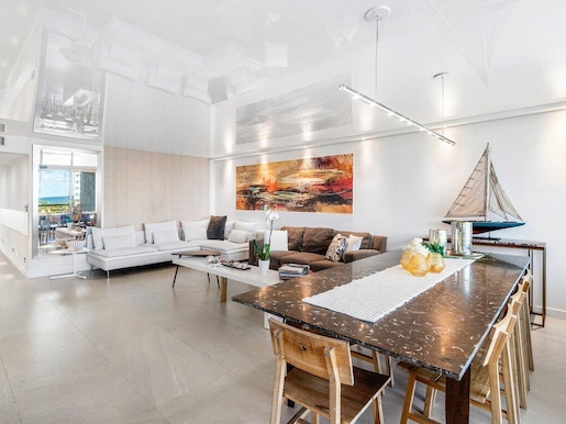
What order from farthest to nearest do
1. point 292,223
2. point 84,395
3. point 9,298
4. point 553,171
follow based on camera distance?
point 292,223, point 9,298, point 553,171, point 84,395

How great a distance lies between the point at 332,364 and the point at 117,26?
4.30m

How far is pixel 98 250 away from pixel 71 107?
2.45 metres

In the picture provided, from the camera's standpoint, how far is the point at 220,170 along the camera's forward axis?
753 cm

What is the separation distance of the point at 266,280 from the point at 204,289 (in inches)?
60.5

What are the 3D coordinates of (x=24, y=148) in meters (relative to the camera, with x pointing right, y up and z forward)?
(-4.25, 1.04, 5.02)

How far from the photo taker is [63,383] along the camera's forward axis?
2.18m

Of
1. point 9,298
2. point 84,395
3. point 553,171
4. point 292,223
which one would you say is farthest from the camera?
point 292,223

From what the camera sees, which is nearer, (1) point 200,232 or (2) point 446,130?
(2) point 446,130

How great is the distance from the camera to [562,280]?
3.41 meters

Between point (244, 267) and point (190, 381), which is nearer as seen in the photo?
point (190, 381)

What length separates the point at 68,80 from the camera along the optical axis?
446 centimetres

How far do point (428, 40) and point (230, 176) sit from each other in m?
4.90

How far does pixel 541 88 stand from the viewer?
3297mm

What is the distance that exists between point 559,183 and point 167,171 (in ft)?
22.0

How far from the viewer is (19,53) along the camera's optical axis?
433 centimetres

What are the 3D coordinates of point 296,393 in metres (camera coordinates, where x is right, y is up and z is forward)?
(0.06, -0.79, 1.35)

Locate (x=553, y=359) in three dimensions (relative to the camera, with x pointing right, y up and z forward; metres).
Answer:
(2.23, -1.22, 2.55)

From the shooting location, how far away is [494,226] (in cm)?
355

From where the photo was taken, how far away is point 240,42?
12.8 ft

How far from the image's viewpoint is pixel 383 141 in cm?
475

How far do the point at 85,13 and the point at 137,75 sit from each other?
1464 mm

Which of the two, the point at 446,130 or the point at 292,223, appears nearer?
the point at 446,130
